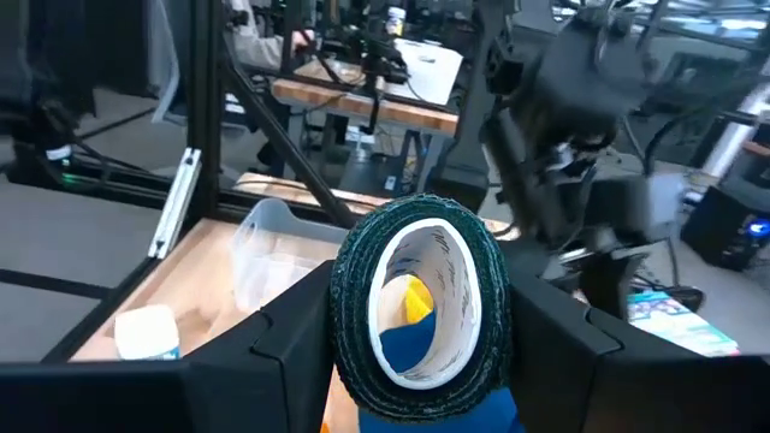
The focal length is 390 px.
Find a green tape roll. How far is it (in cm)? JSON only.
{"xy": [421, 238], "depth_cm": 9.5}
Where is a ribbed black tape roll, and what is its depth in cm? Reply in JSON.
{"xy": [400, 403], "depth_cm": 7.8}
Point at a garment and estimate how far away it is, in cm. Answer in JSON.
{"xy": [258, 49], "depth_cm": 162.1}
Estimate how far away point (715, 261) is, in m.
2.825
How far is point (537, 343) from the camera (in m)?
0.076
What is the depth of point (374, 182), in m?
2.551
